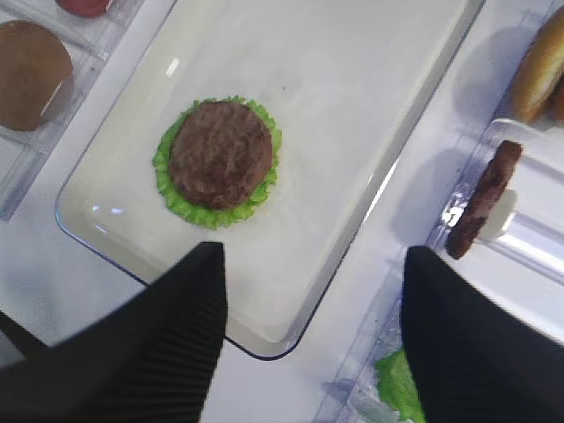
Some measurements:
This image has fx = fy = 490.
Input: How close are the fingertips to the meat patty located at (221, 158), distance-wise? Roughly is fine.
Output: 292 millimeters
Input: What horizontal-and-vertical displacement aligns the gripper with the tray located at (314, 46)? Roughly is fine.
Output: left: 3 millimeters, then up: 8 millimeters
Input: gripper pushed 500 millimeters where it points... still short of the tray located at (314, 46)?
Output: no
